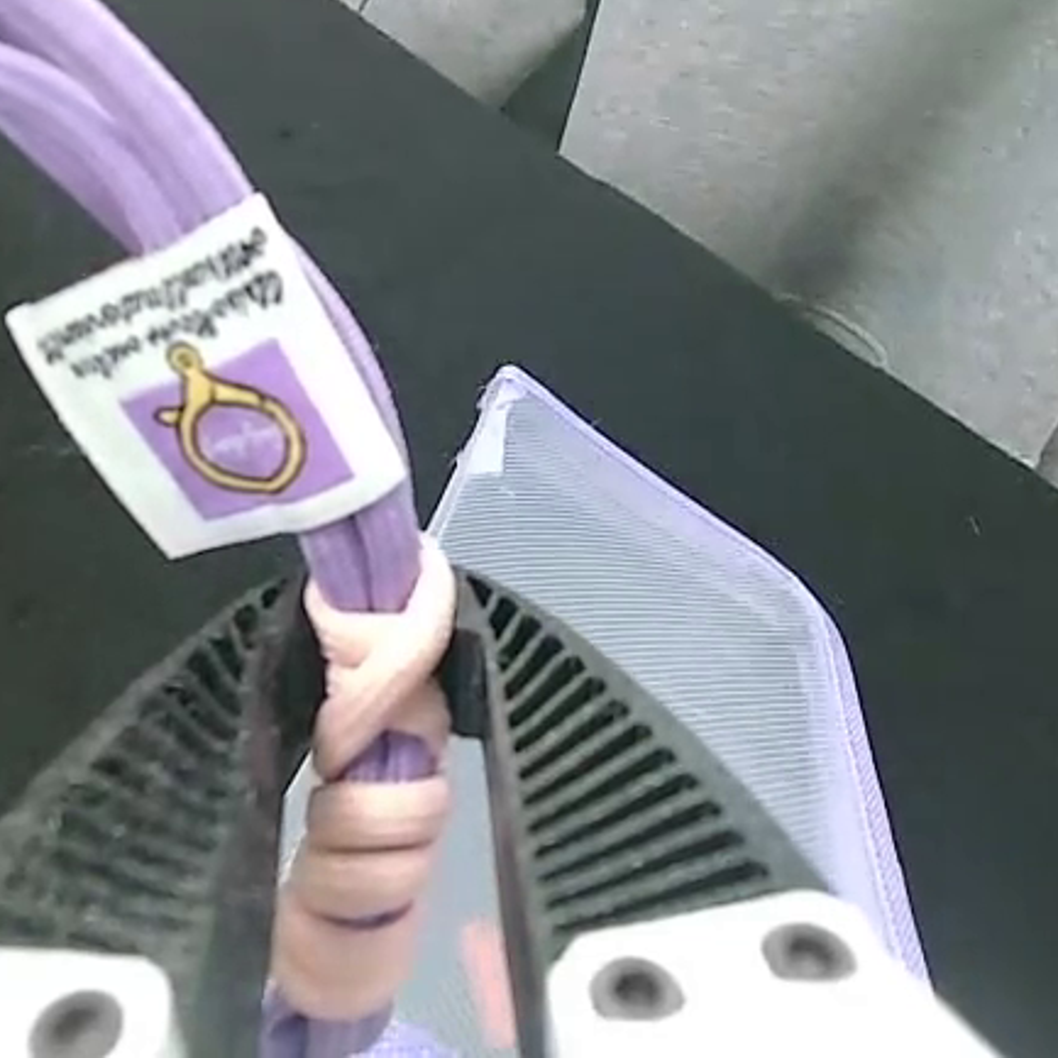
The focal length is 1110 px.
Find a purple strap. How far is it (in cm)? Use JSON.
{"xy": [50, 67], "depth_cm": 9.7}
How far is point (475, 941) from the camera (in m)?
0.247
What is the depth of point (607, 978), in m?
0.077
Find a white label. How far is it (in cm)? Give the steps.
Position in the image: (196, 372)
Edge pixels: (137, 259), (276, 531)
Span in pixels = sqrt((276 - 137)^2 + (531 - 259)^2) = 305 px
True span ≈ 2.9 cm
Distance = focal length * true span / span in pixels = 1110 * 2.9 / 305 = 10.6 cm
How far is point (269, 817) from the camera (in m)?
0.101
